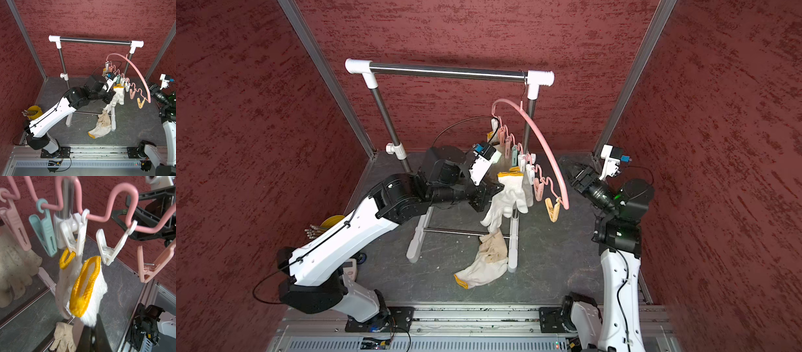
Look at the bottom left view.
Which is farther out, the spot at pixel <106, 331> or the dirty glove @ <3, 267>?
=> the spot at pixel <106, 331>
Depth order question: does the spot at pixel <0, 315> come after the spot at pixel <75, 217> going away from the camera? (yes/no)
=> yes
Estimate the distance that separates the dirty glove @ <3, 267> and the spot at pixel <75, 217>.
=> 20.3 cm
Could you estimate how far the spot at pixel <57, 226> is from the camera?
=> 13.5 cm
How distant is the spot at pixel <0, 315> from the spot at pixel <51, 229>?
=> 46.0 cm
Between the spot at pixel <57, 226> and the spot at pixel <106, 331>, what's the distance?
=> 47.0 cm
Estimate how far from the lens the spot at pixel <76, 222> is.
=> 14.8 cm
Quick one: depth of the spot at pixel <51, 229>?
=> 13.7 cm
